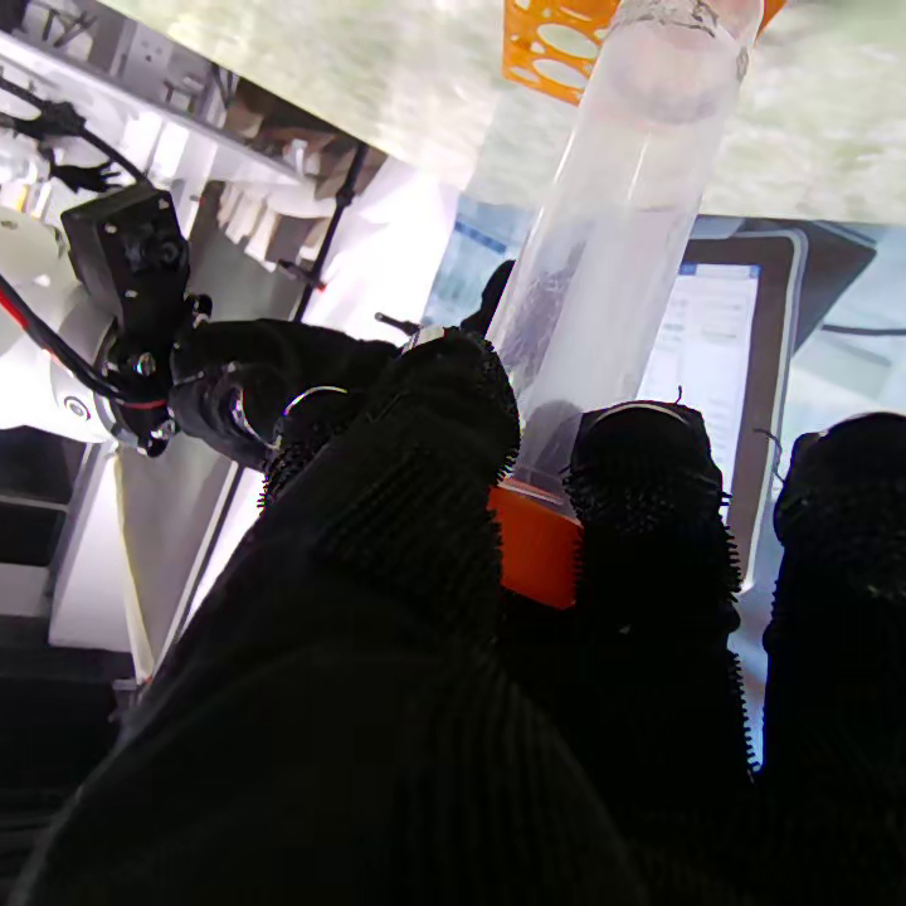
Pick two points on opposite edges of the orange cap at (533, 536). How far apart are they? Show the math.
Physical size ~ 2.0 cm
Endpoints: (528, 597), (538, 488)
Apparent size = sqrt((538 - 528)**2 + (597 - 488)**2) = 109 px
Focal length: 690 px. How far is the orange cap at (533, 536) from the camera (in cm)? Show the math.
Distance from the camera = focal length * physical size / apparent size = 690 * 2.0 / 109 = 12.7 cm
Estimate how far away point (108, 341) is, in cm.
28.3
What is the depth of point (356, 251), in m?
1.33
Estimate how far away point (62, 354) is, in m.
0.28
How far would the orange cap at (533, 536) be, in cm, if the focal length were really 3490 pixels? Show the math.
Distance from the camera = focal length * physical size / apparent size = 3490 * 2.0 / 109 = 64.0 cm
